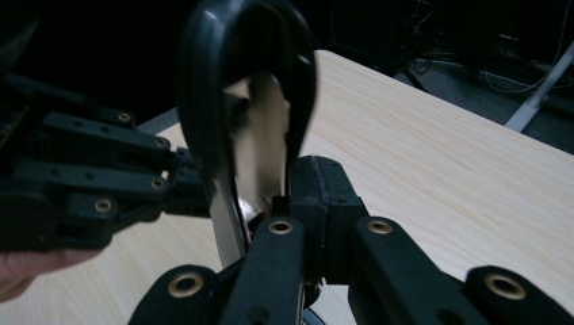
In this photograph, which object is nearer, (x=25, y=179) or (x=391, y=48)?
(x=25, y=179)

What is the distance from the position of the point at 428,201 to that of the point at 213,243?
0.241 meters

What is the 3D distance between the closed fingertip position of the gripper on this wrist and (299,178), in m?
0.025

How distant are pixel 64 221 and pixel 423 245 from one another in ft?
0.974

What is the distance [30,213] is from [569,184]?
0.483 meters

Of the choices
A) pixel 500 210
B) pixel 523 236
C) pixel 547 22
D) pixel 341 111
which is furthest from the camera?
pixel 547 22

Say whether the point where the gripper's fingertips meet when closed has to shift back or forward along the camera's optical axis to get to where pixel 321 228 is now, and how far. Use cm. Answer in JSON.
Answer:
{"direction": "back", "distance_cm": 3.5}

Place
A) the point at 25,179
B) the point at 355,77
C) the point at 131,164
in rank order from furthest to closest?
the point at 355,77 → the point at 131,164 → the point at 25,179

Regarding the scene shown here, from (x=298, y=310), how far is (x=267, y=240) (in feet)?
0.062

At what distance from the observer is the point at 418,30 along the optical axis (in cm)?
163.8

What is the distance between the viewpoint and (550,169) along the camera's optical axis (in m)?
0.359

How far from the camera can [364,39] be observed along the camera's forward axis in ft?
5.016

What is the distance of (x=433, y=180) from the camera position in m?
0.350

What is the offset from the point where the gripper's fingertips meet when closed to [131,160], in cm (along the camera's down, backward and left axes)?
(-0.7, -2.4, 8.1)

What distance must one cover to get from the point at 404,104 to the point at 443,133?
74mm

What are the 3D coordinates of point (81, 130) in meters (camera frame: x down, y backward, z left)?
(-0.013, -0.122, 0.086)

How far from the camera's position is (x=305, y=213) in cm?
7.7

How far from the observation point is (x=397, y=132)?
16.11 inches

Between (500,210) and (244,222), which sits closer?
(244,222)

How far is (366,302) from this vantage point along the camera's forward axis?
69 mm

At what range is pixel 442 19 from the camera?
1609mm

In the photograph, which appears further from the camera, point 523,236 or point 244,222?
point 523,236

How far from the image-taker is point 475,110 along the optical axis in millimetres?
1411

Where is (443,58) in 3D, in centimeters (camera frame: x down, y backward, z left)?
(-59.4, -168.1, -90.2)

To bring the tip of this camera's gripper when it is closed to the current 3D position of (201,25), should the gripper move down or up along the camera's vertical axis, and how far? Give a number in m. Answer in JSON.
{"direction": "up", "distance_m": 0.037}

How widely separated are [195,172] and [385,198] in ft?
0.841

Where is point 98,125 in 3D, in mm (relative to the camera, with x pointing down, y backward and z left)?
(-16, -130, 84)
